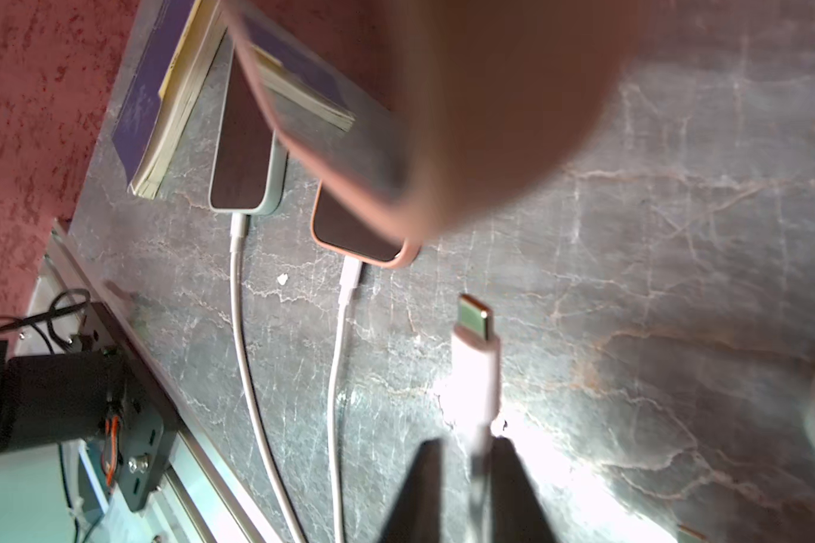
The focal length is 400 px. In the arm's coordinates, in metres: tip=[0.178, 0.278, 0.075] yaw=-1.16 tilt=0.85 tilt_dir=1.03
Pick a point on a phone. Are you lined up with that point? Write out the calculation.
Phone: at (341, 231)
Where the gripper would land if lowered straight down: (558, 412)
Offset right in the picture: about -0.115 m
Offset up in the picture: about 0.074 m
Picture right, in the arm's axes = (cos(yaw), sin(yaw)) = (cos(-1.16), sin(-1.16)) = (0.399, -0.917)
Picture up, in the arm's axes = (-sin(yaw), cos(yaw)) = (0.917, 0.399)
Move = offset right * picture right + offset up * picture up = -0.115 * (0.399, -0.917) + 0.074 * (0.917, 0.399) = (0.022, 0.135) m
Goal = tip + move = (0.178, 0.278) + (0.022, 0.135) = (0.200, 0.413) m
Length of the move = sqrt(0.022^2 + 0.135^2) = 0.137 m
Lined up (within 0.02 m)? 0.137 >= 0.02, so no
